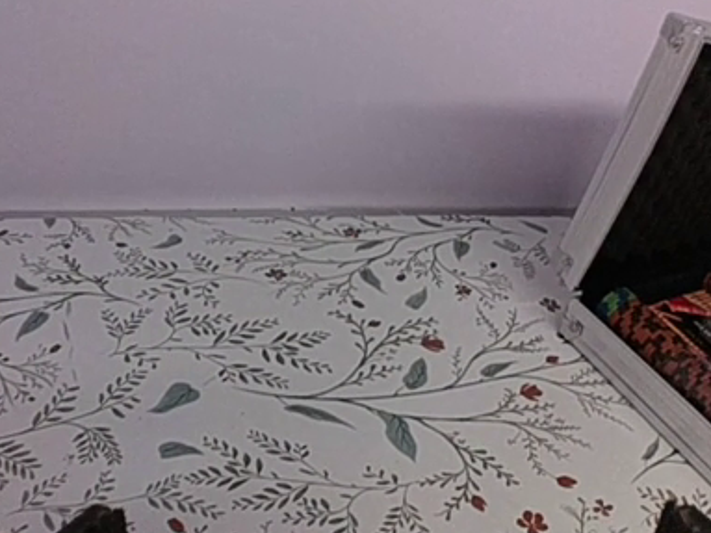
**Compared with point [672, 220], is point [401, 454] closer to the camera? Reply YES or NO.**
YES

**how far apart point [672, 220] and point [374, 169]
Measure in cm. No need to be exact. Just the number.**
27

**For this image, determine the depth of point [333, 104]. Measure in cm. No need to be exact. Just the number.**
54

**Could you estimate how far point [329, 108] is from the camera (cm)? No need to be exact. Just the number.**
54

